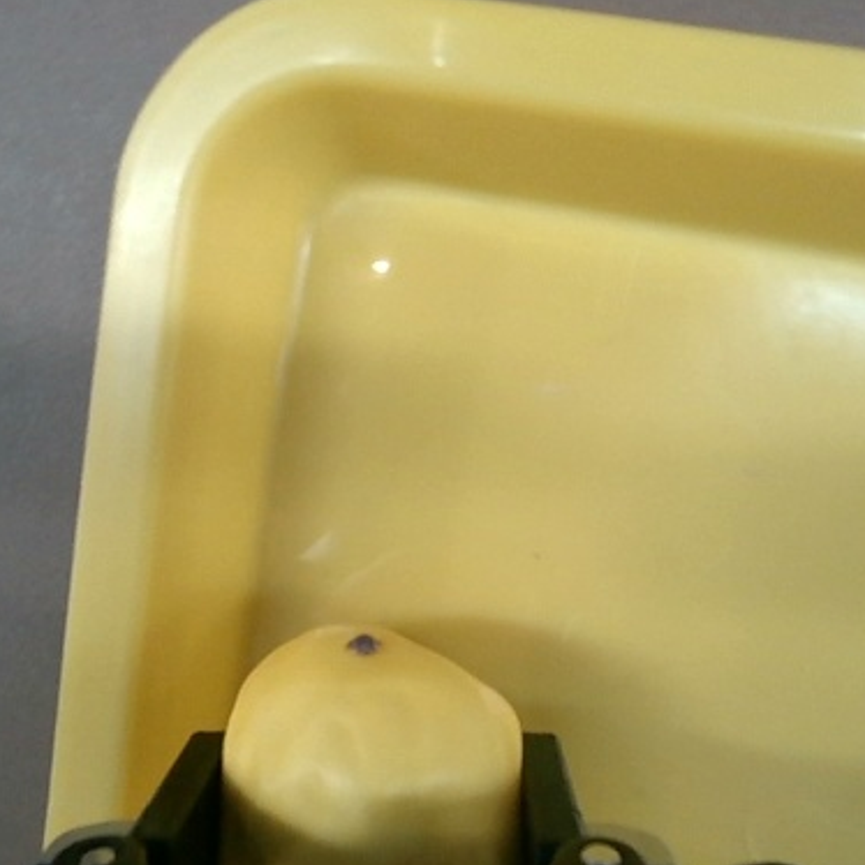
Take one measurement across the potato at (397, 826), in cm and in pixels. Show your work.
Physical size ≈ 4.4 cm
Edge pixels: (222, 824), (518, 829)
Apparent size = √((518 - 222)² + (829 - 824)²) = 296 px
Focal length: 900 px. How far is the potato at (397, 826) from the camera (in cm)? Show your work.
Depth = focal length × physical size / apparent size = 900 × 4.4 / 296 = 13.4 cm
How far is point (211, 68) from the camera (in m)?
0.155
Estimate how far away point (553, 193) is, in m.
0.162
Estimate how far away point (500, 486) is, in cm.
17.2
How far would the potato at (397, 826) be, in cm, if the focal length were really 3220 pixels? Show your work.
Depth = focal length × physical size / apparent size = 3220 × 4.4 / 296 = 47.9 cm
